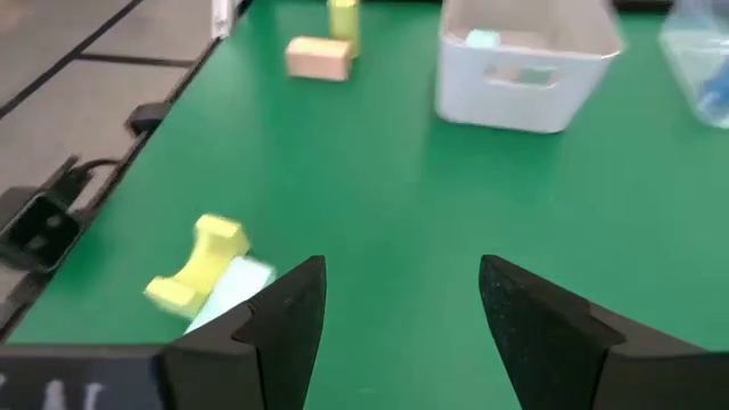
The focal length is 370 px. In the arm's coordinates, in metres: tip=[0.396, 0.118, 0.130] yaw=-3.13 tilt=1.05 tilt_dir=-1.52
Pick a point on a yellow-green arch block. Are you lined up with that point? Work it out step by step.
Yellow-green arch block: at (203, 261)
Going straight down, the gripper lands at: (400, 386)
Offset right in the picture ≈ -0.123 m
Offset up in the picture ≈ 0.070 m
Picture right, in the arm's axes = (cos(yaw), sin(yaw)) = (cos(-3.13), sin(-3.13)) = (-1.000, -0.012)
Picture up, in the arm's axes = (-sin(yaw), cos(yaw)) = (0.012, -1.000)
Move = offset right × picture right + offset up × picture up = -0.123 × (-1.000, -0.012) + 0.070 × (0.012, -1.000) = (0.124, -0.069) m
Goal = tip + move = (0.396, 0.118) + (0.124, -0.069) = (0.520, 0.049) m
Length of the move = √(0.124² + (-0.069)²) = 0.142 m
Lined up (within 0.02 m)? 0.142 ≥ 0.02, so no
